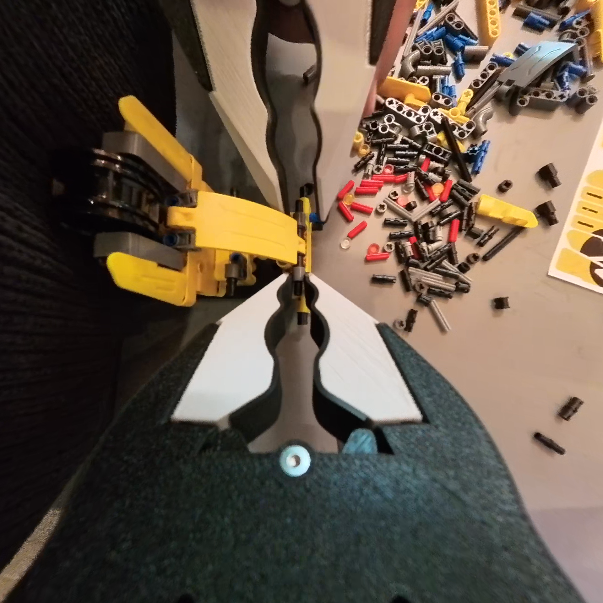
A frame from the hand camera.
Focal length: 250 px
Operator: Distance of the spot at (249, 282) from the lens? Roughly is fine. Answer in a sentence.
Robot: The spot at (249, 282) lies at roughly 16 centimeters from the camera.
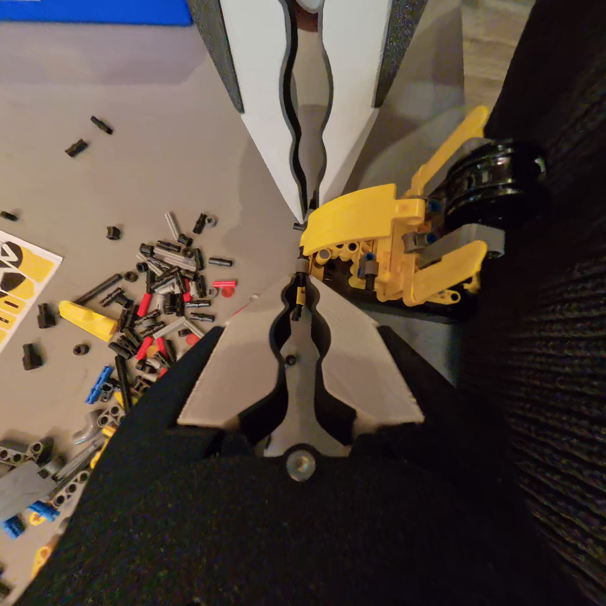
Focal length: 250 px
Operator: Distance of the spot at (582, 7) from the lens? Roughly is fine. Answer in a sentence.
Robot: The spot at (582, 7) lies at roughly 8 centimeters from the camera.
